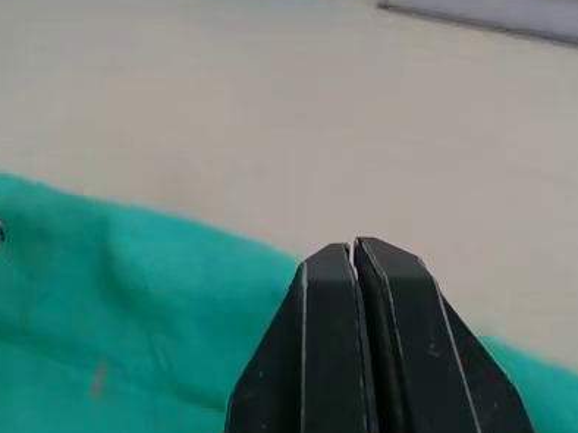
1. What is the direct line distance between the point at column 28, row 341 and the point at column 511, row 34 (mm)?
I'd say 385 millimeters.
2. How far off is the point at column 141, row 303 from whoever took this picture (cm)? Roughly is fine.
Looks like 17 centimeters.
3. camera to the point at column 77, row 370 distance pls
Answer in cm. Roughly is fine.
Roughly 17 centimeters from the viewpoint.
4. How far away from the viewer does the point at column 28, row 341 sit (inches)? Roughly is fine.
I'd say 7 inches.
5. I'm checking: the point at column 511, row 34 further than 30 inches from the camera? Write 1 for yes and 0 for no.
0
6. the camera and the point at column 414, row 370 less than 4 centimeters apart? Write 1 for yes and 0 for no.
0
